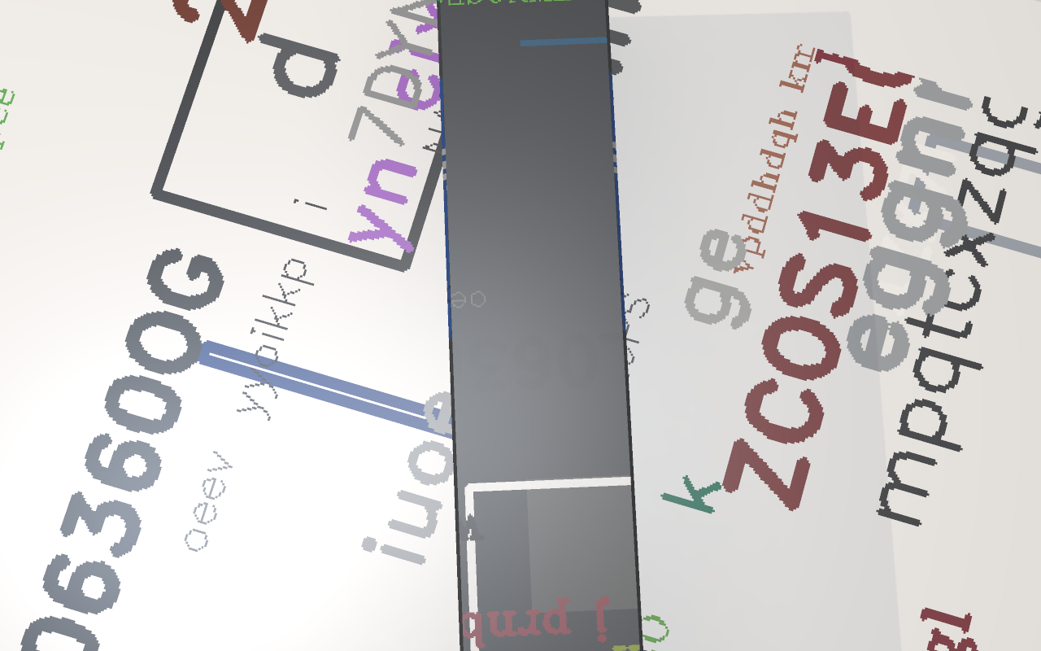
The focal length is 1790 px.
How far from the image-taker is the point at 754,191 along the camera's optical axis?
1.465 ft

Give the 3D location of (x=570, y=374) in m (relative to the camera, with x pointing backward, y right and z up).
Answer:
(-0.394, 0.011, -0.011)

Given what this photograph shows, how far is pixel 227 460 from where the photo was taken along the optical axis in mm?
434

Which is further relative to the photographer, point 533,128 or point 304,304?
point 304,304

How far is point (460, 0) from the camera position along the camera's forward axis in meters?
0.410

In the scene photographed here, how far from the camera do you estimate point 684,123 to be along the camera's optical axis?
1.475 ft

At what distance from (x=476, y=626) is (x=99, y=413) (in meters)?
0.115

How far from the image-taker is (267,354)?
43.9cm

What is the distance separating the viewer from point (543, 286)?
0.398 meters

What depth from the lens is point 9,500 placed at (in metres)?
0.432

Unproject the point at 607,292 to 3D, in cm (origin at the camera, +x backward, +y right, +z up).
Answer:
(-39.7, 1.9, 0.7)

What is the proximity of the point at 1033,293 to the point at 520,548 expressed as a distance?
0.488 feet

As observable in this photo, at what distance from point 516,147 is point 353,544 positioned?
0.341ft

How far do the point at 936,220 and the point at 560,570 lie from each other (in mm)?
137

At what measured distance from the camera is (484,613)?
1.261 ft

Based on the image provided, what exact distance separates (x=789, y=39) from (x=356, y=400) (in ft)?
0.466

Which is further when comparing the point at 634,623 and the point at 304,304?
the point at 304,304

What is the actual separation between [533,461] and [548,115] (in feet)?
0.258

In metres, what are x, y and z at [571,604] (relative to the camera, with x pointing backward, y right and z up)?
(-0.385, 0.011, -0.060)

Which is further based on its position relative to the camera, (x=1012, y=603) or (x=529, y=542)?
(x=1012, y=603)

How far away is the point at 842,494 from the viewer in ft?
1.419
